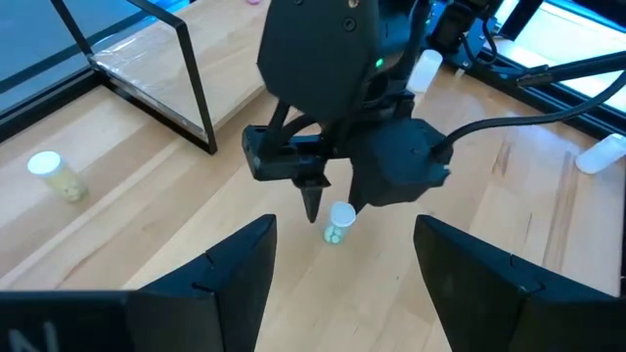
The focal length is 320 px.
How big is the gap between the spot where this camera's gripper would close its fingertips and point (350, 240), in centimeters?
26.6

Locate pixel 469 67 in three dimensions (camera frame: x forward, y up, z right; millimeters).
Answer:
(548, 193, 268)

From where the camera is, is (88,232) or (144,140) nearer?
(88,232)

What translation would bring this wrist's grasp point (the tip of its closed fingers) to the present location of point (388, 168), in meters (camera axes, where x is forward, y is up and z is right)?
(0.101, 0.026, 0.038)

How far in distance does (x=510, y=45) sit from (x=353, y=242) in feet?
1.848

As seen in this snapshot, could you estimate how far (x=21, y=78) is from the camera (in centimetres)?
147.4

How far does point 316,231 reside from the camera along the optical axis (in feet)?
1.208

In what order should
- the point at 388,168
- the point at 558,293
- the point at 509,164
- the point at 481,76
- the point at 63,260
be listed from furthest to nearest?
the point at 481,76 → the point at 509,164 → the point at 63,260 → the point at 388,168 → the point at 558,293

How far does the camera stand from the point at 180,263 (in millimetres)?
328

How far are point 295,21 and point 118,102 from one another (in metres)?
0.383

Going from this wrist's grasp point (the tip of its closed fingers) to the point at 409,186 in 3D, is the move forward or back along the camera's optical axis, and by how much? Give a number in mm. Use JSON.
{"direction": "forward", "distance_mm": 100}

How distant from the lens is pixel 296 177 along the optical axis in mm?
247

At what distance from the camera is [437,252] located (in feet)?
0.283

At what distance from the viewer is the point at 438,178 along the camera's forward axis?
21.5cm

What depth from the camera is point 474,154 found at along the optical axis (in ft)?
1.531

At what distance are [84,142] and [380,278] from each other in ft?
1.283

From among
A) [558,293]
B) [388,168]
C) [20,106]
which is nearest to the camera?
[558,293]

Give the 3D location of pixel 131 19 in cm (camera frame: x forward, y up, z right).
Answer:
(182.5, 93.1, -107.5)

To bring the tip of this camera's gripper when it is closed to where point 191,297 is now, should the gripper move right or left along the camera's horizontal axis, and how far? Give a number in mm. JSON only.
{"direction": "left", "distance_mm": 32}

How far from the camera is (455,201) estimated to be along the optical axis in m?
0.418

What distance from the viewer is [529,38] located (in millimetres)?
671

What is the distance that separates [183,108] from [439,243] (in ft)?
1.204

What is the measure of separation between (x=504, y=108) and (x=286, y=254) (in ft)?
1.469

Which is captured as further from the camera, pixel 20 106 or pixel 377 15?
pixel 20 106

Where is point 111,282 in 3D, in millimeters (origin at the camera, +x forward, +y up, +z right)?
(309, -102, -202)

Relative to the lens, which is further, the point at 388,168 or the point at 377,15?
the point at 388,168

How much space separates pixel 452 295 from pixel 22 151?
0.482 metres
